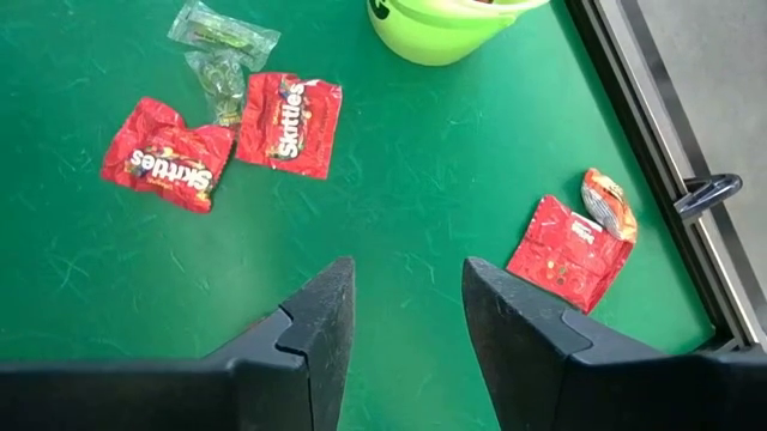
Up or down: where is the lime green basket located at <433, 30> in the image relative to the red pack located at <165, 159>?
up
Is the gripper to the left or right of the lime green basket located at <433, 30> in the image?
left
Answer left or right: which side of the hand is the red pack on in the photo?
left
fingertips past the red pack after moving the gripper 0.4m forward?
yes
